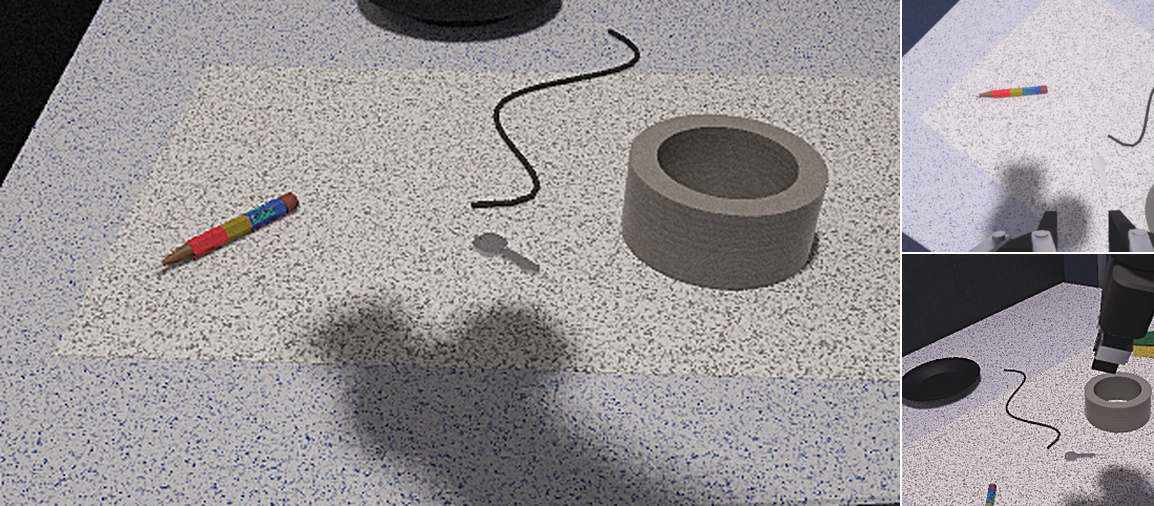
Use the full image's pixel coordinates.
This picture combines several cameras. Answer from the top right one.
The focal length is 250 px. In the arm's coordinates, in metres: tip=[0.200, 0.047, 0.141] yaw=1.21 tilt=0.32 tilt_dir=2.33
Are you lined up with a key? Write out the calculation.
Key: at (1100, 169)
Spot straight below the gripper: (1046, 208)
Offset right in the image ≈ 0.071 m
Offset up in the image ≈ 0.046 m
Image right, in the arm's axes = (cos(yaw), sin(yaw)) = (cos(1.21), sin(1.21)) = (0.353, 0.936)
Image up, in the arm's axes = (-sin(yaw), cos(yaw)) = (-0.936, 0.353)
Move = offset right * image right + offset up * image up = 0.071 * (0.353, 0.936) + 0.046 * (-0.936, 0.353) = (-0.018, 0.083) m
Target = tip + move = (0.200, 0.047) + (-0.018, 0.083) = (0.182, 0.130) m
Distance to move = sqrt((-0.018)^2 + 0.083^2) = 0.085 m
Lined up (within 0.02 m)? 0.085 >= 0.02, so no
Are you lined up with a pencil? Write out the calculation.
Pencil: at (1015, 91)
Spot straight below the gripper: (1046, 208)
Offset right in the image ≈ -0.043 m
Offset up in the image ≈ 0.147 m
Image right, in the arm's axes = (cos(yaw), sin(yaw)) = (cos(1.21), sin(1.21)) = (0.353, 0.936)
Image up, in the arm's axes = (-sin(yaw), cos(yaw)) = (-0.936, 0.353)
Move = offset right * image right + offset up * image up = -0.043 * (0.353, 0.936) + 0.147 * (-0.936, 0.353) = (-0.153, 0.012) m
Target = tip + move = (0.200, 0.047) + (-0.153, 0.012) = (0.047, 0.059) m
Distance to move = sqrt((-0.153)^2 + 0.012^2) = 0.153 m
Lined up (within 0.02 m)? 0.153 >= 0.02, so no
